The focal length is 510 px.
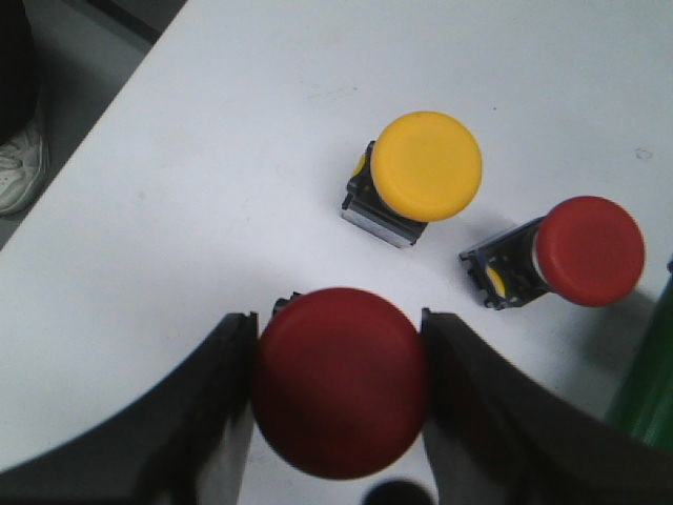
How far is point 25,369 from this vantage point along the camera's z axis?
21.9 cm

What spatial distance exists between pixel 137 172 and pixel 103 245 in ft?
0.119

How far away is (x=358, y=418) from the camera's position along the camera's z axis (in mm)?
104

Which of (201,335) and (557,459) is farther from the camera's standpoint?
(201,335)

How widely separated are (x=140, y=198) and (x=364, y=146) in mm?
107

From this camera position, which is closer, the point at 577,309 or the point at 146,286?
the point at 146,286

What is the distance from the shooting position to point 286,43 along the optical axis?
9.98 inches

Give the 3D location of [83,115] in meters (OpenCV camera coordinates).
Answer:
(-0.472, -0.212, 0.967)

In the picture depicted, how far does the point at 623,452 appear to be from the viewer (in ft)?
0.218

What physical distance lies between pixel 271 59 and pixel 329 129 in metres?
0.044

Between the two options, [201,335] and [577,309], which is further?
[577,309]

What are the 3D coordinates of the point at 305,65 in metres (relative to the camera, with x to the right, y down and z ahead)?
(-0.016, -0.080, 0.253)

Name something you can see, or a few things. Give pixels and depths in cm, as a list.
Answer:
- loose yellow button (415, 175): 17.2 cm
- shoe (20, 168): 91.1 cm
- red button (572, 253): 17.6 cm

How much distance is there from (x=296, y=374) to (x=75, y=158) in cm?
18.1

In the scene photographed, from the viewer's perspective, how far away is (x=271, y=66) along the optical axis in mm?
251

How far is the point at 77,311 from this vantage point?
0.225 m

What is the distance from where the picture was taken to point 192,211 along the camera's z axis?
23.6cm

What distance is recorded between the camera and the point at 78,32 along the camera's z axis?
0.979m
